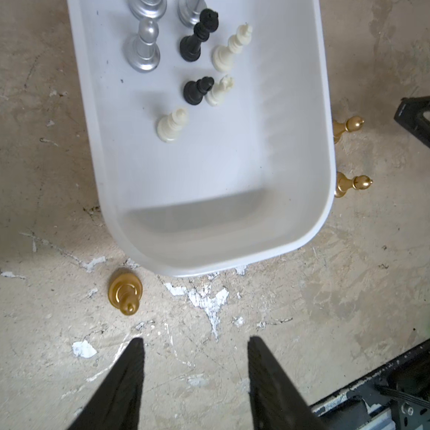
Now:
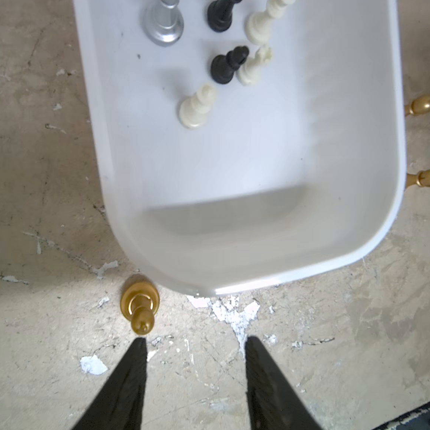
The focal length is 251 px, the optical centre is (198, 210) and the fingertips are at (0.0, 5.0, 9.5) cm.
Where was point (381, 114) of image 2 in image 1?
[317, 132]
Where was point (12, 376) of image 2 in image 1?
[10, 362]
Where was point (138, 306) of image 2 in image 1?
[124, 294]
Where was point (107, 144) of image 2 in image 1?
[102, 157]
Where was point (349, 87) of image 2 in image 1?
[293, 110]
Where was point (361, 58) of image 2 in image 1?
[301, 88]
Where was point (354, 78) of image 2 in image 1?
[297, 103]
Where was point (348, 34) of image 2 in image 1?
[291, 69]
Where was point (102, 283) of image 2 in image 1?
[91, 276]
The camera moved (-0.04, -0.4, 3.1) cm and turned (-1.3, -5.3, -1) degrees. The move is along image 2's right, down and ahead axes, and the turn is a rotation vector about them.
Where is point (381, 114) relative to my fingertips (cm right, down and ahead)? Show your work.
Match in image 1: (317, 132)
Lens distortion: small
Corrected for the turn = (317, 132) rotated by (1.3, 5.3, 1) degrees = (349, 124)
Shift in x = 349 − 381 = -32 px
Pixels from centre = 349 − 198 = 151 px
Depth = (focal length × move right − pixels from centre × move ahead) / shift = (251 × (-0.04) − 151 × 3.1) / (-32) = (-10.04 − 468.1) / (-32) = -478.14 / (-32) = 14.9 cm
Right of the camera ≈ 10.9 cm
Down from the camera ≈ -5.3 cm
Offset = (right, down, depth) − fingertips = (10.9, -5.3, 14.9) − (0.0, 5.0, 9.5) = (10.9, -10.3, 5.4) cm
Would the fingertips close on that exact spot? no
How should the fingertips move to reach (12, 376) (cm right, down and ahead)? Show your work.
Match in image 1: (10, 362)
Lens distortion: small
Corrected for the turn = (10, 362) rotated by (1.3, 5.3, 1) degrees = (44, 343)
Shift in y = 343 − 376 = -33 px
Pixels from centre = 343 − 210 = 133 px
Depth = (focal length × move down − pixels from centre × move ahead) / shift = (251 × (-0.4) − 133 × 3.1) / (-33) = (-100.4 − 412.3) / (-33) = -512.7 / (-33) = 15.5 cm
Right of the camera ≈ -11.5 cm
Down from the camera ≈ 9.7 cm
Offset = (right, down, depth) − fingertips = (-11.5, 9.7, 15.5) − (0.0, 5.0, 9.5) = (-11.5, 4.7, 6.0) cm
Would the fingertips close on that exact spot? no
